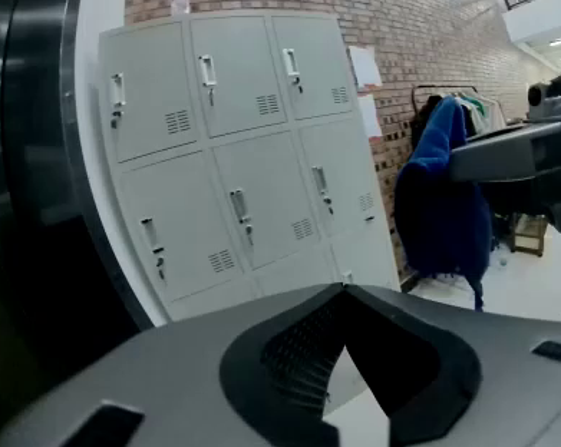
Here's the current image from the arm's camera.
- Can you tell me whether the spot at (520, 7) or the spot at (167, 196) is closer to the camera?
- Closer: the spot at (167, 196)
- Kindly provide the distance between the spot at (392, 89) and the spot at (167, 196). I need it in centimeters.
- Estimated: 150.0 cm.
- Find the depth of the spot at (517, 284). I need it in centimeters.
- It's about 99.0 cm away.
